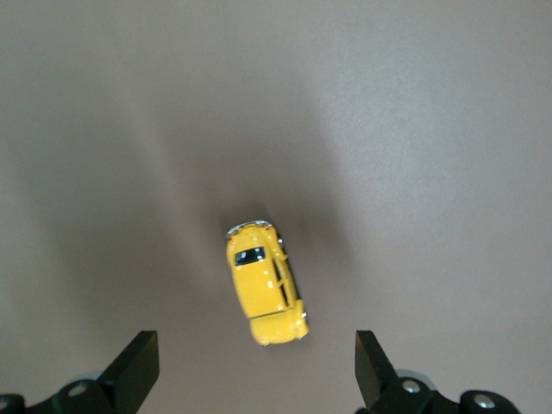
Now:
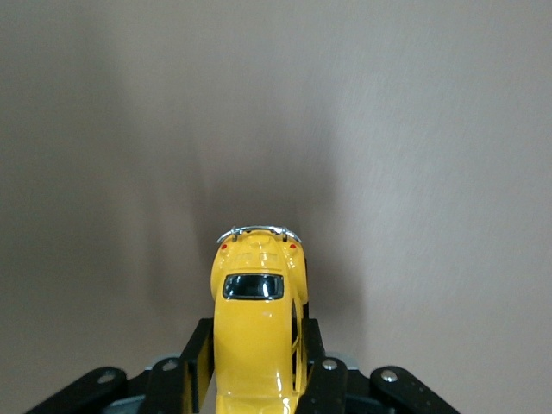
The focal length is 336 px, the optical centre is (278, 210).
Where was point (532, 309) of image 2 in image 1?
[454, 343]
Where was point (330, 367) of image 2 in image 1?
on the gripper
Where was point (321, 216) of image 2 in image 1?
[314, 319]
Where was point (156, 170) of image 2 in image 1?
[213, 313]
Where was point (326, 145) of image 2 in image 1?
[305, 279]
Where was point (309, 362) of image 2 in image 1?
on the gripper
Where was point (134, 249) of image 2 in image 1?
[213, 359]
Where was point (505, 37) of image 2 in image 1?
[390, 197]
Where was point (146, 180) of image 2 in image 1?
[209, 320]
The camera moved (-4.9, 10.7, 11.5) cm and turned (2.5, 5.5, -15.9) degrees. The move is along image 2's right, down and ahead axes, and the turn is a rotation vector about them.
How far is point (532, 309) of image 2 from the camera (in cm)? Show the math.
In image 1: (454, 343)
Lens distortion: small
Without the rotation = (454, 343) rotated by (-2.5, -5.5, 15.9) degrees = (375, 393)
Parallax in x = 375 - 532 = -157 px
Pixels from centre = 375 - 278 = 97 px
Depth = (focal length × move right - pixels from centre × move ahead) / parallax = (336 × (-4.9) - 97 × 11.5) / (-157) = (-1646.4 - 1115.5) / (-157) = -2761.9 / (-157) = 17.6 cm
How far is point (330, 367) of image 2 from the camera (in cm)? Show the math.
In image 1: it moves with the camera, so can't triangulate
Depth by eye ≈ 11.4 cm
